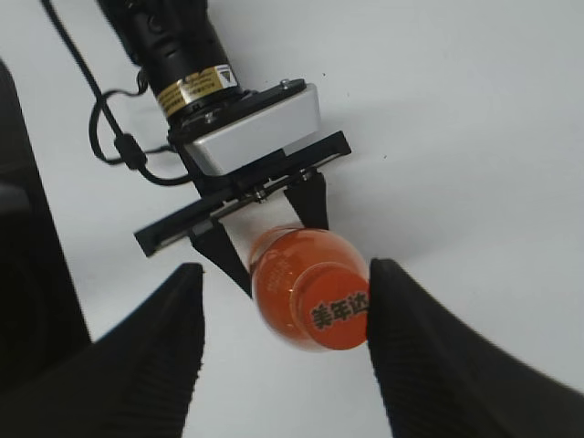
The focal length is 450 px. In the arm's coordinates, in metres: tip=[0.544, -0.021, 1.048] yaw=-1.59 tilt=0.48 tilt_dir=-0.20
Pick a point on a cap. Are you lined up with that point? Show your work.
Cap: pixel (334, 307)
Where the gripper would land: (269, 266)
Error right in the picture ≈ 0.019 m
Error up in the picture ≈ -0.010 m
Picture right, in the arm's axes = (cos(yaw), sin(yaw)) = (cos(-1.59), sin(-1.59)) = (-0.019, -1.000)
Picture up, in the arm's axes = (-sin(yaw), cos(yaw)) = (1.000, -0.019)
Move = error right * picture right + error up * picture up = 0.019 * (-0.019, -1.000) + (-0.010) * (1.000, -0.019) = (-0.010, -0.019) m
Goal = tip + move = (0.544, -0.021) + (-0.010, -0.019) = (0.534, -0.040) m
Length of the move = sqrt((-0.010)^2 + (-0.019)^2) = 0.021 m
Lined up (within 0.02 m)? 0.021 >= 0.02, so no
